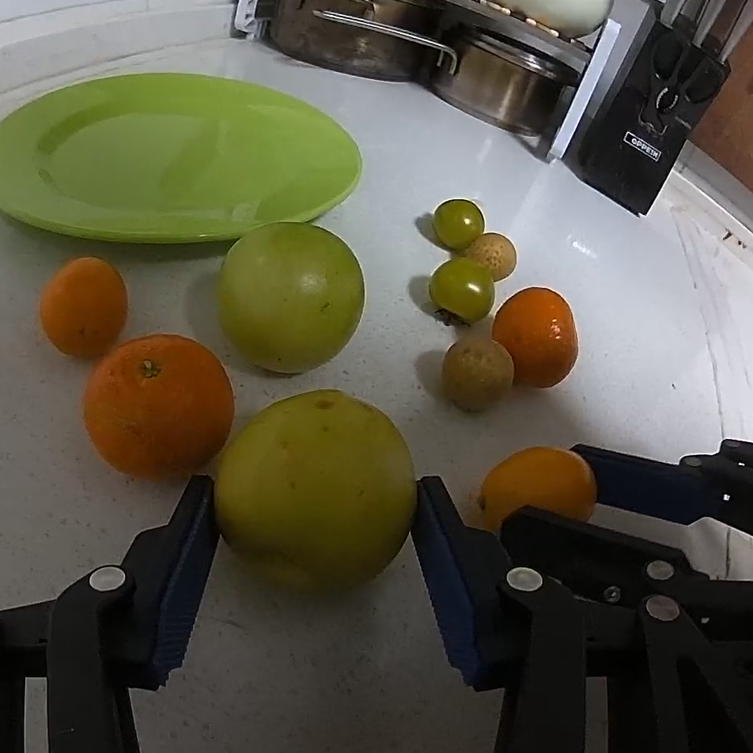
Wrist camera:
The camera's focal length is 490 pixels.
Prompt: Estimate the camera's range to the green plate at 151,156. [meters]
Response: Around 0.251 meters.

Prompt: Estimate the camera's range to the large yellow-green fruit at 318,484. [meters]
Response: Around 0.096 meters.

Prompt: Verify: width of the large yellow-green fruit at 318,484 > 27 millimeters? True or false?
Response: True.

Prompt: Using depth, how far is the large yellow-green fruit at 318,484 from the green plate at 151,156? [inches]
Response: Around 9.1 inches.

